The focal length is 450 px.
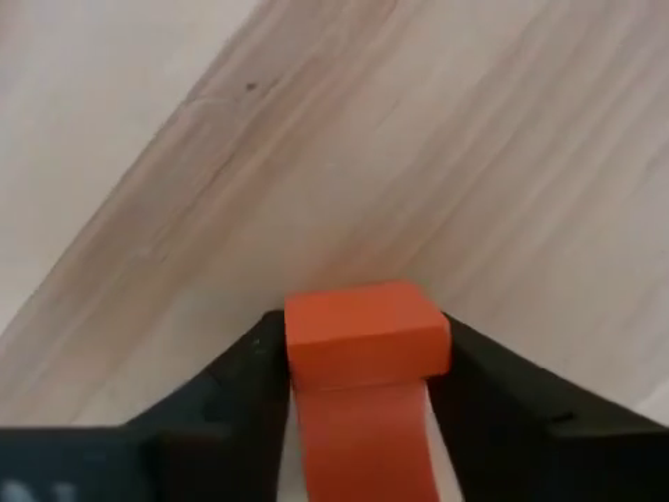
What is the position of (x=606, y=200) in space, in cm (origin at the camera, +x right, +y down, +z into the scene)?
(6.6, -1.2, 11.3)

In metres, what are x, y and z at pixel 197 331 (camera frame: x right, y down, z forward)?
(-0.032, 0.019, 0.104)

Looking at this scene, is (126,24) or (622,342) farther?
(622,342)

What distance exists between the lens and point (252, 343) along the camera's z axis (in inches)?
3.25

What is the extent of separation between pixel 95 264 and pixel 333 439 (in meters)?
0.063

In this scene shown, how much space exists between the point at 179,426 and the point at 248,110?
0.214ft

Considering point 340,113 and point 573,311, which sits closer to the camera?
point 340,113

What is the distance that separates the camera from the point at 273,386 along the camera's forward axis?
0.254ft

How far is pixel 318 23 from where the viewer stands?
9.3cm

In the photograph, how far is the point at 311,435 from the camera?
0.085 m

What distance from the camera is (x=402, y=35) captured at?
0.097m

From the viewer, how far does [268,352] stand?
3.12 inches

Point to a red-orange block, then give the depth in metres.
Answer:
(363, 335), 0.079 metres

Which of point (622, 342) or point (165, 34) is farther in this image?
point (622, 342)

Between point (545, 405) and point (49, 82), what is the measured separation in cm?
10.5

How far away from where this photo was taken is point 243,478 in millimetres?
60

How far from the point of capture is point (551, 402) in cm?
6.4

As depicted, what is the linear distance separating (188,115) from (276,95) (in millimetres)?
19
